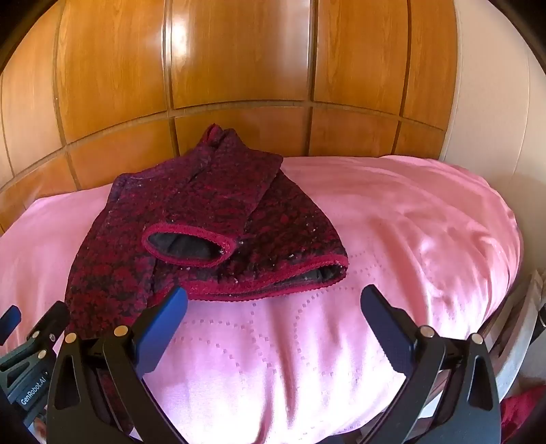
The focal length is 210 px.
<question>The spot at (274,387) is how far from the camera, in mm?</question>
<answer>139 mm</answer>
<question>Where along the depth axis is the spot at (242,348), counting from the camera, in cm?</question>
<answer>16.4 cm</answer>
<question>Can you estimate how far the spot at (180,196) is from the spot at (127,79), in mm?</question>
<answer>473 mm</answer>
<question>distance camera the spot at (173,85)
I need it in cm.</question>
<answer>41.5 cm</answer>
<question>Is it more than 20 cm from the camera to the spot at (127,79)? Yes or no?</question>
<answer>yes</answer>
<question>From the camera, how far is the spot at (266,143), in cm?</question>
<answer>59.7 cm</answer>
